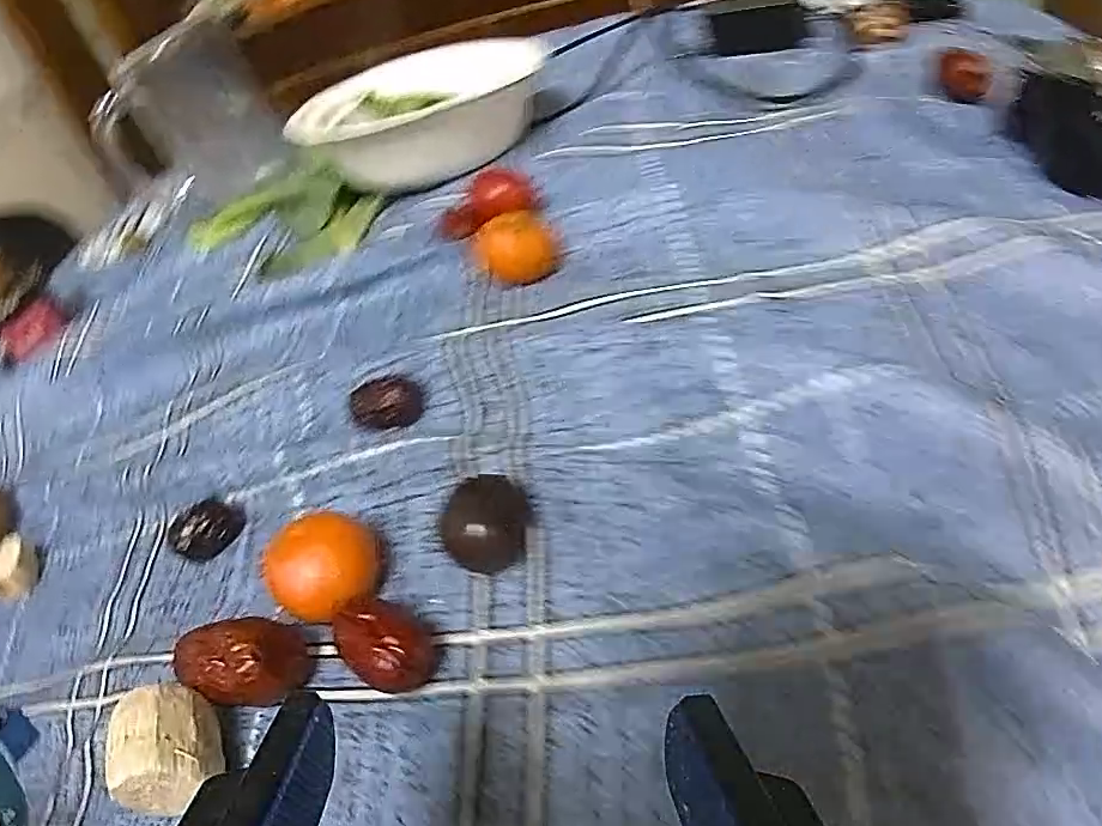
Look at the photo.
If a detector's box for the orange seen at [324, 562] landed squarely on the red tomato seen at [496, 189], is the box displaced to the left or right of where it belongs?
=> right
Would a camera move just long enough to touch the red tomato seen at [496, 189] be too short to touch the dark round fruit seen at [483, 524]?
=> no
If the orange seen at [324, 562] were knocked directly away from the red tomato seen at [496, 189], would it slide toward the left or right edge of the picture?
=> left
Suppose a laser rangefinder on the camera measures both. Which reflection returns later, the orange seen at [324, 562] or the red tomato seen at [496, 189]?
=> the red tomato
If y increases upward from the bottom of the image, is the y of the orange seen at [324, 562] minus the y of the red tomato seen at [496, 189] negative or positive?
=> negative
